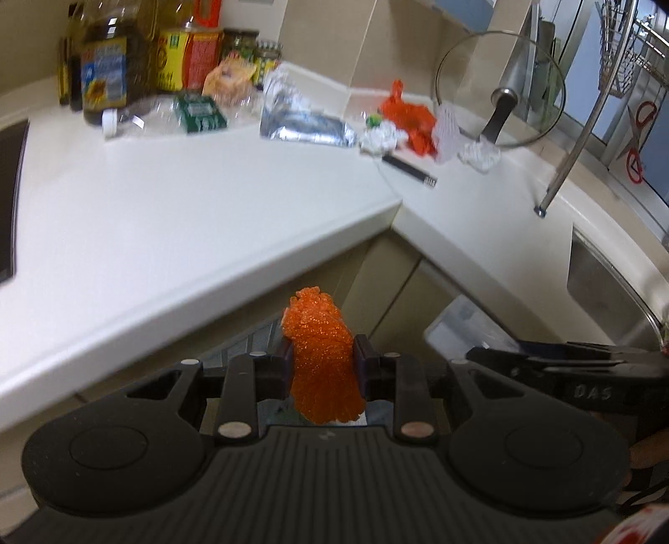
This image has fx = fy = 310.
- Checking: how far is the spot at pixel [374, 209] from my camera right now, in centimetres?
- around 31.8 centimetres
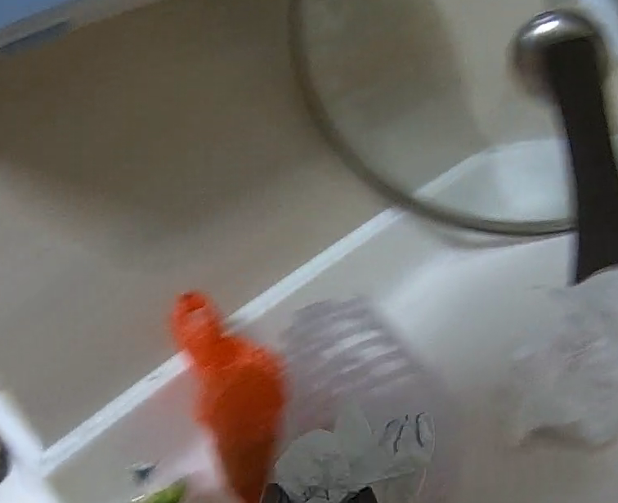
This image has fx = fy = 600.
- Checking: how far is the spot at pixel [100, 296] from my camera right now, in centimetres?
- around 33.0 centimetres
